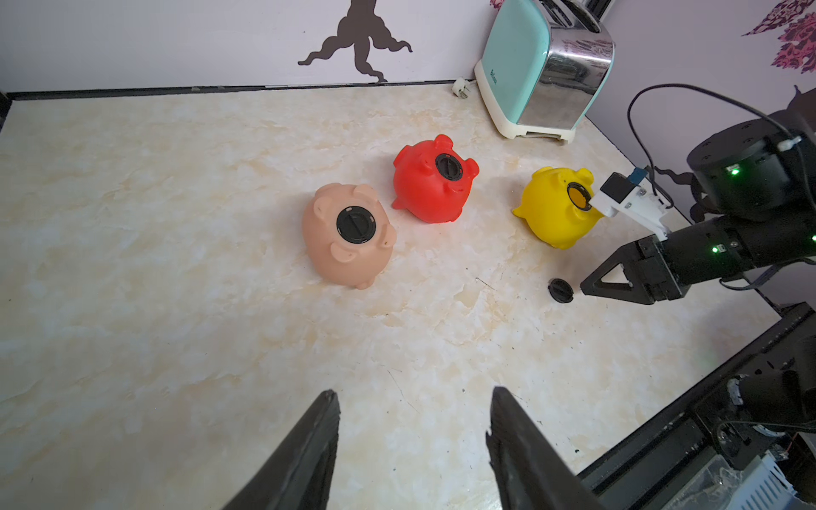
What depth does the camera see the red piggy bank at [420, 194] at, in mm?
389 millimeters.
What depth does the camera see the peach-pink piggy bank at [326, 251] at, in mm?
304 millimeters.
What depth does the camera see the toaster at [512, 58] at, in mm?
574 millimeters.
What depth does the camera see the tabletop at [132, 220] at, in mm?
368 millimeters.
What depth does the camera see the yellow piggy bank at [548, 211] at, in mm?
436 millimeters.
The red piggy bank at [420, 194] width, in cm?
The red piggy bank at [420, 194]: about 11.5 centimeters.
